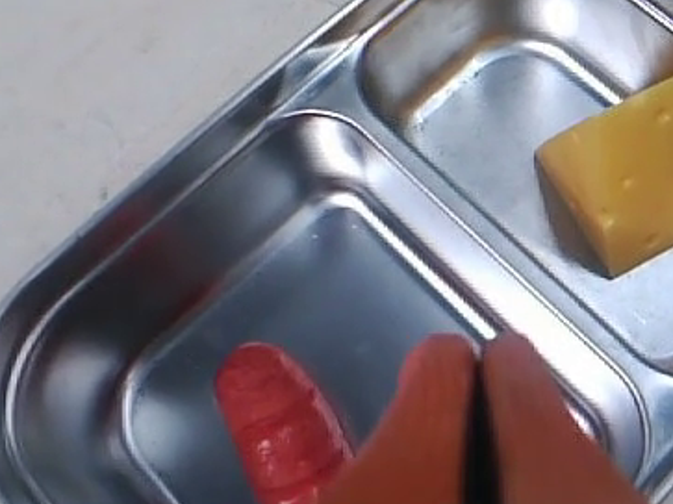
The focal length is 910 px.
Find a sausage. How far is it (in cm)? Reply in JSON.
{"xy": [286, 428], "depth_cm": 25.3}
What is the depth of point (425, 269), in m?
0.292
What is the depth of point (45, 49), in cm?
33.4
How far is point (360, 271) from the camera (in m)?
0.294
